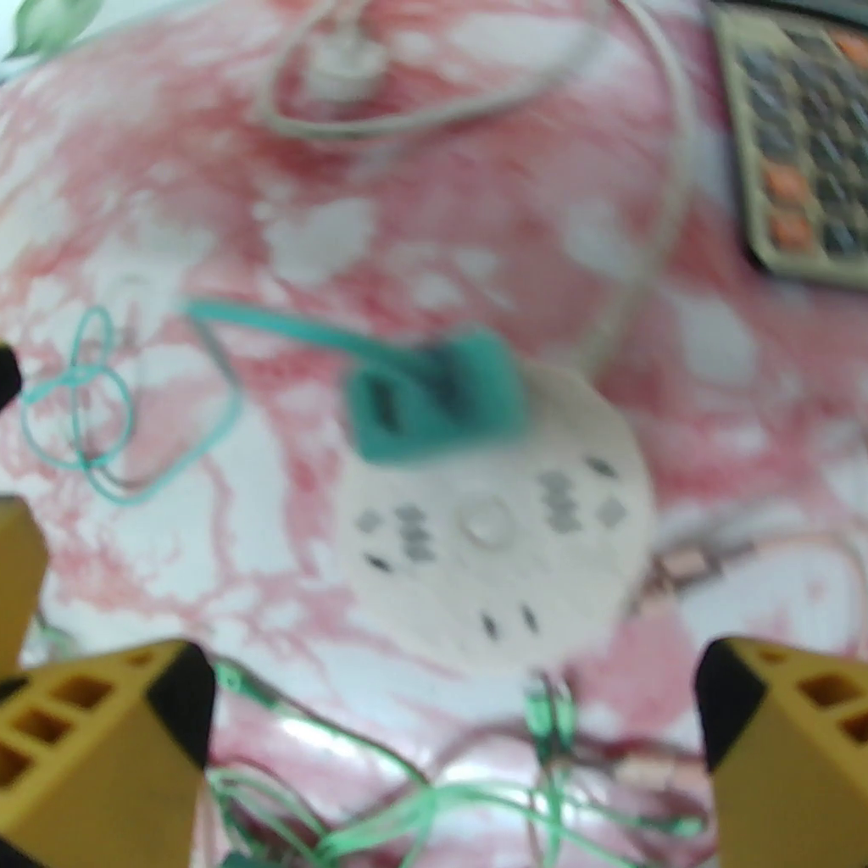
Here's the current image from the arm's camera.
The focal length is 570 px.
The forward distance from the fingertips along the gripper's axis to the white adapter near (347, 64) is 19.6 centimetres.
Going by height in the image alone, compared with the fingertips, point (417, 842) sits lower.
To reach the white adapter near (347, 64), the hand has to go left.
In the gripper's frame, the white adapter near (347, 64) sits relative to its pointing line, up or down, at 12.3 centimetres up.
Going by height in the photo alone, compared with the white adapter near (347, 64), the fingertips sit lower.
